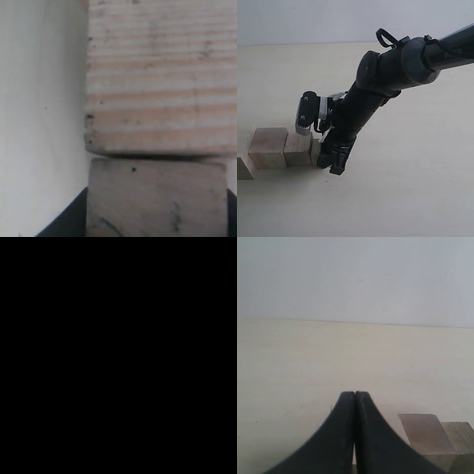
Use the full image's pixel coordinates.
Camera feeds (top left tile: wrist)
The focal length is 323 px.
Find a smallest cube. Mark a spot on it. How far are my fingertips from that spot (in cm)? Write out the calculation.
Where the fingertips would meet: at (154, 207), depth ≈ 12.0 cm
Smallest cube: at (156, 230), depth ≈ 8.4 cm
Ahead = object depth − fingertip depth = 8.4 − 12.0 = -3.6 cm
Right of the fingertips ≈ 0.1 cm
Down from the fingertips ≈ -0.4 cm
Straight-line distance = √(ahead² + right² + down²) = √((-3.6)² + 0.1² + (-0.4)²) = 3.6 cm
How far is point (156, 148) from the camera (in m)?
0.082
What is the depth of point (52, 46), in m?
0.147
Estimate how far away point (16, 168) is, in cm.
14.2
